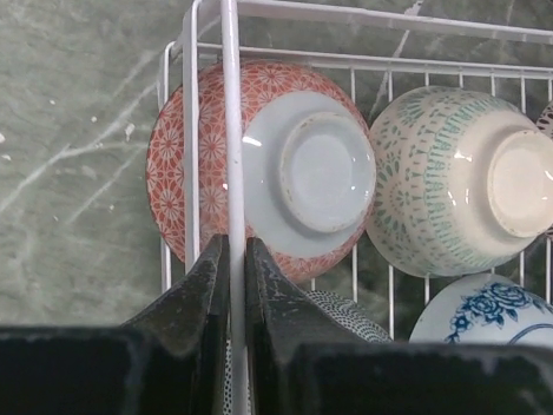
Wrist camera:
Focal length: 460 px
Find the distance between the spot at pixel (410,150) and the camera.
Somewhere near 23.3 centimeters.

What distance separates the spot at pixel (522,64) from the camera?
I'd say 37.5 centimeters.

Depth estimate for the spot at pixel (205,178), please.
Roughly 17.1 centimeters from the viewpoint.

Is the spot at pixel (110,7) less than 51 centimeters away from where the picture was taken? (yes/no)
Yes

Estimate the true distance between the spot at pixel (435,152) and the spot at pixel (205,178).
The distance is about 12.2 centimeters.

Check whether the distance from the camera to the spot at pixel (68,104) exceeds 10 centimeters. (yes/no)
Yes

